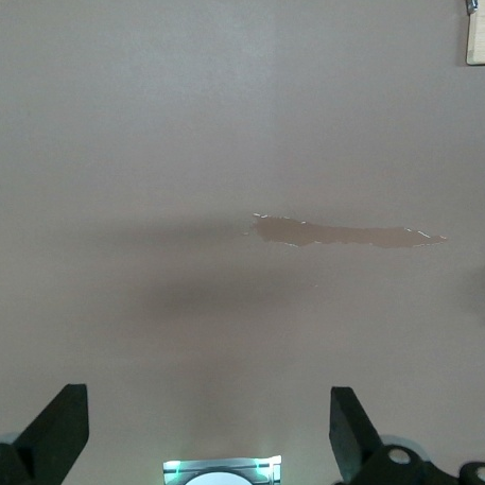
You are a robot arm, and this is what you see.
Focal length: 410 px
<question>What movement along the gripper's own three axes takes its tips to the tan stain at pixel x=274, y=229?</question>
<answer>62 mm to the right, 40 mm up and 419 mm forward.</answer>
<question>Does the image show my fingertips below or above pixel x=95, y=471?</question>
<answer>Above.</answer>
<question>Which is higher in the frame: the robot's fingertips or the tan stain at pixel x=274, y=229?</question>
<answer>The tan stain at pixel x=274, y=229.</answer>
